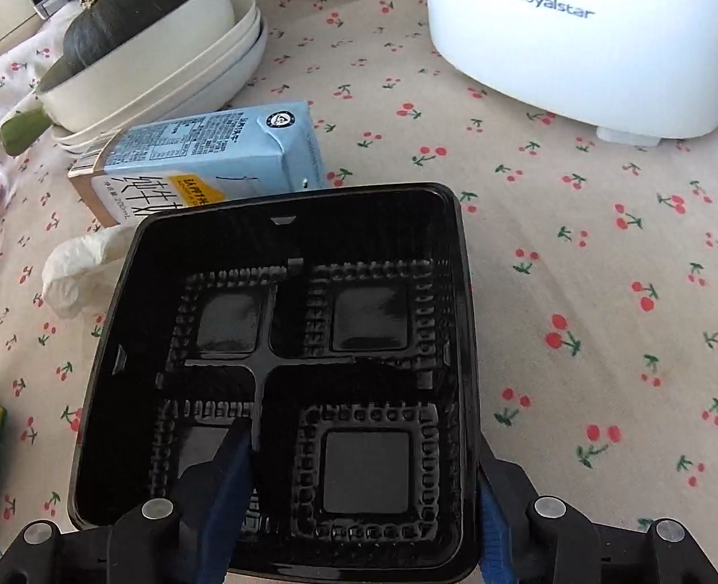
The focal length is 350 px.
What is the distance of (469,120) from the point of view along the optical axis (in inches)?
8.11

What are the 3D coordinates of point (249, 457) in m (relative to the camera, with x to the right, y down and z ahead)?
(-0.027, 0.041, 0.095)

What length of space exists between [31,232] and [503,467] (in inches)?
12.75

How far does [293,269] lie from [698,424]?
0.16m

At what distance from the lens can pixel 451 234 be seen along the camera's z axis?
0.11m

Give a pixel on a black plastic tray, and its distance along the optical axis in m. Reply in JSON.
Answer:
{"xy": [291, 360], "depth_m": 0.111}

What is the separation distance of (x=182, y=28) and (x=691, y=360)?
1.003ft

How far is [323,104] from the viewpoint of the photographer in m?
0.23

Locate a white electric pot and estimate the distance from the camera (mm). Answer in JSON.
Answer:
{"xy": [600, 10], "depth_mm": 129}

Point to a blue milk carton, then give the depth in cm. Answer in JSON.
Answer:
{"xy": [204, 165], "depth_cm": 14.7}

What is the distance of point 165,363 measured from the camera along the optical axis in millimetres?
128

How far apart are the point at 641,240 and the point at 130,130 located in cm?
24.1

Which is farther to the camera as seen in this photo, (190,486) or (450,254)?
(450,254)

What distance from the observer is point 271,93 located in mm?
250

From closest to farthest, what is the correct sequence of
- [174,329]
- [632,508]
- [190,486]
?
[190,486], [632,508], [174,329]

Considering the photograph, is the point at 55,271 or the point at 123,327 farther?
the point at 55,271

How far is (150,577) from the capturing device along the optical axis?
0.05 meters

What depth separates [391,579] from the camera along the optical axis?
0.241 feet

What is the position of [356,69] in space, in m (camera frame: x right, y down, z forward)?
(-0.001, -0.151, 0.251)

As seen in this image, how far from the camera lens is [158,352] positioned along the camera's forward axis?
0.13 m
